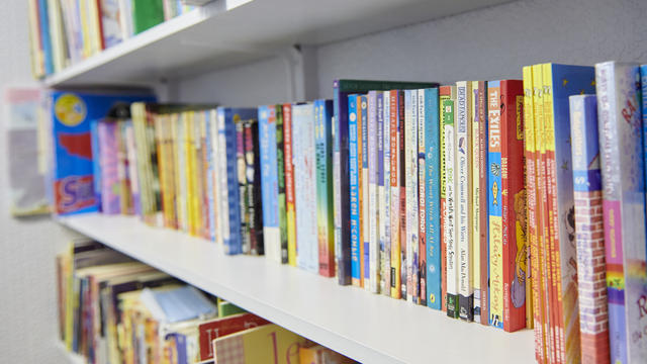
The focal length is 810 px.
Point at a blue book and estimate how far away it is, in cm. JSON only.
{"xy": [433, 197], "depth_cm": 70.6}
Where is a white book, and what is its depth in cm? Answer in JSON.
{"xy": [463, 200], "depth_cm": 68.1}
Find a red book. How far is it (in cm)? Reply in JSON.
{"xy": [513, 205], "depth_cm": 65.1}
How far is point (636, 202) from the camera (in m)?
0.551
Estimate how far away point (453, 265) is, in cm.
69.0
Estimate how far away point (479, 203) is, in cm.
66.9
